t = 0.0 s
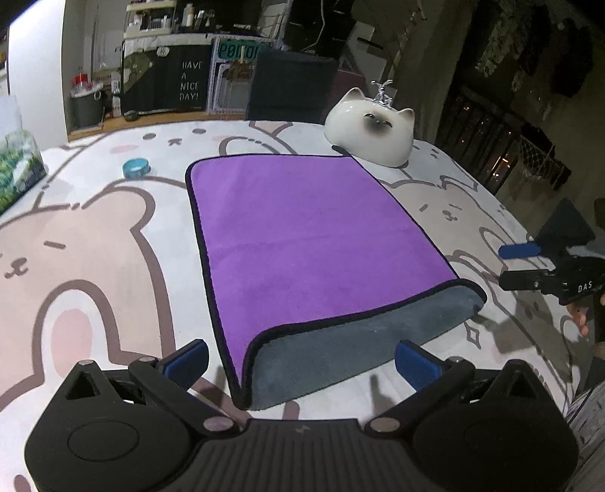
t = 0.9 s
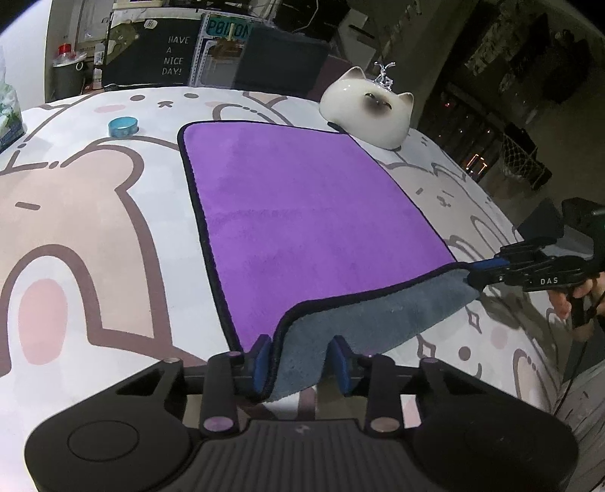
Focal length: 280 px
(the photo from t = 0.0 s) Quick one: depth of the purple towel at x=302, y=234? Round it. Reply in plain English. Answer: Maybe 30 cm.
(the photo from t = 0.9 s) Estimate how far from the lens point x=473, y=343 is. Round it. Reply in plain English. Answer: 26 cm.
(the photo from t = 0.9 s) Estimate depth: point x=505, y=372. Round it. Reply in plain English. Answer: Point x=505, y=372 sits about 25 cm away.
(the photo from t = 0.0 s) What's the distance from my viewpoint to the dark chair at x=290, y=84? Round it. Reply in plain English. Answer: 99 cm.
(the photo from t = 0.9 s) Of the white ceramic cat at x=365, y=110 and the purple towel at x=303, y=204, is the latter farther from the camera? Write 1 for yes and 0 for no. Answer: 0
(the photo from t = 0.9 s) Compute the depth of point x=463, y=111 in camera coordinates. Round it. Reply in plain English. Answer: Estimated at 220 cm.
